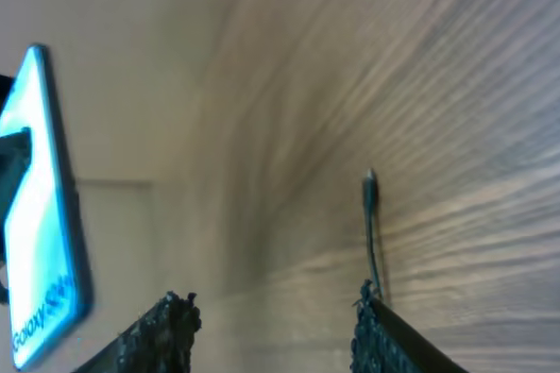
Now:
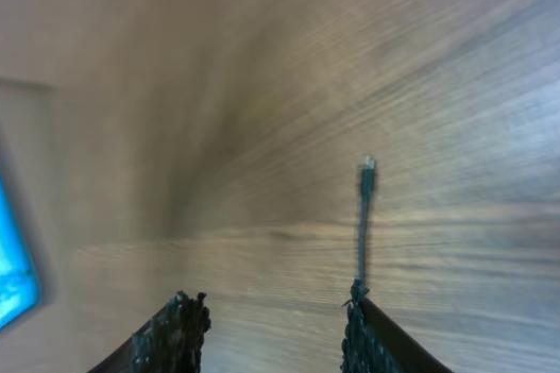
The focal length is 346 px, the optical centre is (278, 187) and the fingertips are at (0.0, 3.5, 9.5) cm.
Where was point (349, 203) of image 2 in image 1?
[361, 223]
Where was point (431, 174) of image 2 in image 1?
[424, 171]
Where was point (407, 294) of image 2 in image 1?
[431, 309]
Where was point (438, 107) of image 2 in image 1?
[417, 105]
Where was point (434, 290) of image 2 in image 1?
[455, 298]
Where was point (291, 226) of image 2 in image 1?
[319, 258]
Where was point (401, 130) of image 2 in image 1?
[391, 136]
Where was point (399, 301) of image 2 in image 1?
[425, 319]
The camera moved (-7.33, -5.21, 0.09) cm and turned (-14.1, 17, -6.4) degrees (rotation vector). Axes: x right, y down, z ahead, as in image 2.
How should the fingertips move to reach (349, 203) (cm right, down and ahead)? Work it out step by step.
Match in image 1: (361, 223)
Lens distortion: small
Without the rotation = (361, 223) rotated by (14.1, -17, 6.4) degrees = (257, 140)
Shift in x = 257 - 349 = -92 px
Pixels from centre = 257 - 278 = -21 px
Depth = (focal length * move right - pixels from centre * move ahead) / shift = (346 * (-7.33) - (-21) * 0.09) / (-92) = (-2536.18 - (-1.89)) / (-92) = -2534.29 / (-92) = 27.5 cm
Right of the camera = (x - centre x) * depth / focal length = (349 - 278) * 27.5 / 346 = 5.6 cm
Down from the camera = (y - centre y) * depth / focal length = (203 - 187) * 27.5 / 346 = 1.3 cm
Offset = (right, down, depth) - fingertips = (5.6, 1.3, 27.5) - (0.0, 3.5, 9.5) = (5.6, -2.2, 18.0) cm
Would closing now pinch that exact spot? no
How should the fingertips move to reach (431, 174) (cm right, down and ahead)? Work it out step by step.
Match in image 1: (424, 171)
Lens distortion: small
Without the rotation = (424, 171) rotated by (14.1, -17, 6.4) degrees = (322, 98)
Shift in x = 322 - 431 = -109 px
Pixels from centre = 322 - 278 = 44 px
Depth = (focal length * move right - pixels from centre * move ahead) / shift = (346 * (-7.33) - 44 * 0.09) / (-109) = (-2536.18 - 3.96) / (-109) = -2540.14 / (-109) = 23.3 cm
Right of the camera = (x - centre x) * depth / focal length = (431 - 278) * 23.3 / 346 = 10.3 cm
Down from the camera = (y - centre y) * depth / focal length = (174 - 187) * 23.3 / 346 = -0.9 cm
Offset = (right, down, depth) - fingertips = (10.3, -0.9, 23.3) - (0.0, 3.5, 9.5) = (10.3, -4.4, 13.8) cm
Would closing now pinch that exact spot? no
